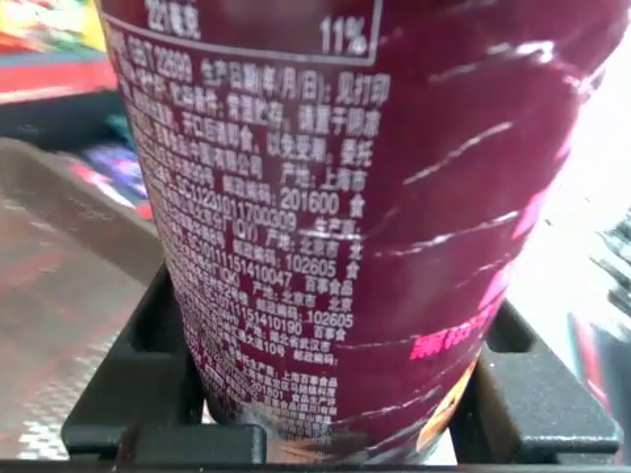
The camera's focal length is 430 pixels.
The distance between the camera and the maroon chip can at (x=367, y=197) comes out to 4.7 cm.
Measured from the camera, point (x=330, y=364) is 6.3 cm away.
Relative to the camera, point (x=197, y=241) sits at a depth of 5.7 cm.
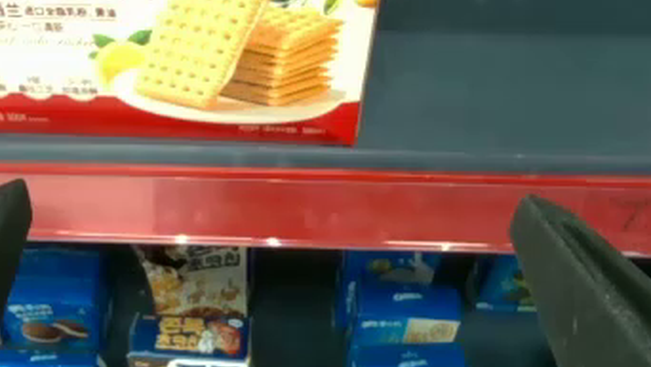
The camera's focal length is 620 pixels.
The distance between the camera and the red cracker box at (x=164, y=12) comes out to 26.2 cm.
Measured from the camera, point (x=457, y=61) is 38.9 cm away.
Relative to the camera, point (x=570, y=278) sits at a depth of 11.3 cm.
